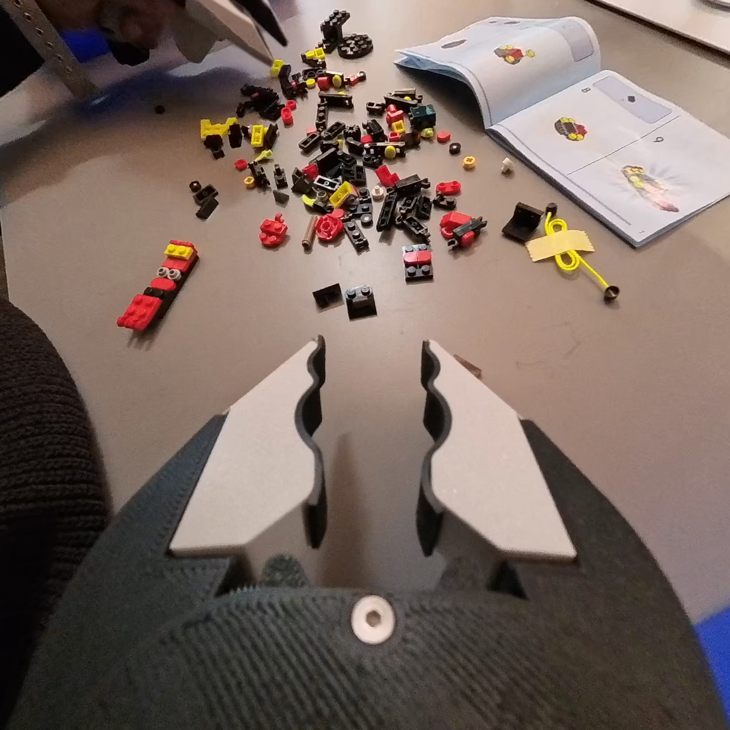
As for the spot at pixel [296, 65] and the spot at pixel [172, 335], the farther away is the spot at pixel [296, 65].
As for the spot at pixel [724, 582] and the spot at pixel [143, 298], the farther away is the spot at pixel [143, 298].
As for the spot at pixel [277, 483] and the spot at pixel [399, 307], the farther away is the spot at pixel [399, 307].
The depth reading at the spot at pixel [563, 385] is 167 millimetres.
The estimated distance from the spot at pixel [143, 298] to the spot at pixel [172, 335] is 29 millimetres.
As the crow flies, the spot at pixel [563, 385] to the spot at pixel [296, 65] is 362 millimetres.
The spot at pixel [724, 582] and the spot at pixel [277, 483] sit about 168 millimetres from each other.
